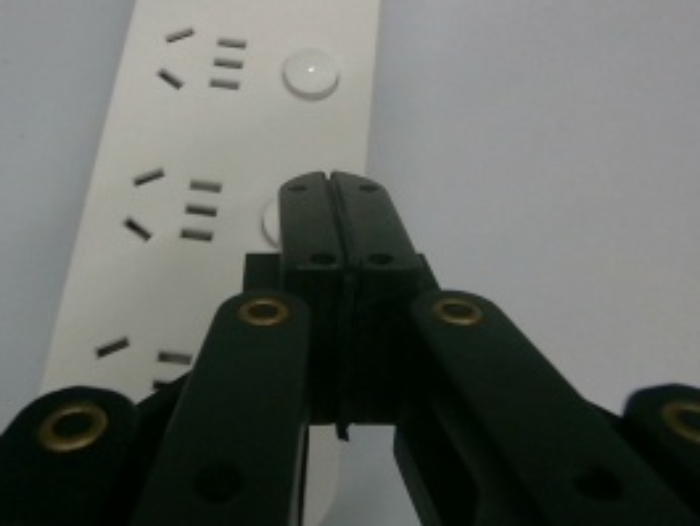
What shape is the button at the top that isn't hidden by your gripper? Round
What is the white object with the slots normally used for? It is a power strip, used to plug several electrical devices into one supply.
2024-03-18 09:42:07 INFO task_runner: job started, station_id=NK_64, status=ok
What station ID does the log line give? NK_64
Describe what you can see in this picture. A closed black gripper reaches over a white power strip with rows of sockets and round buttons, lying on a plain pale grey surface.
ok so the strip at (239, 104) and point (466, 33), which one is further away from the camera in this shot point (466, 33)
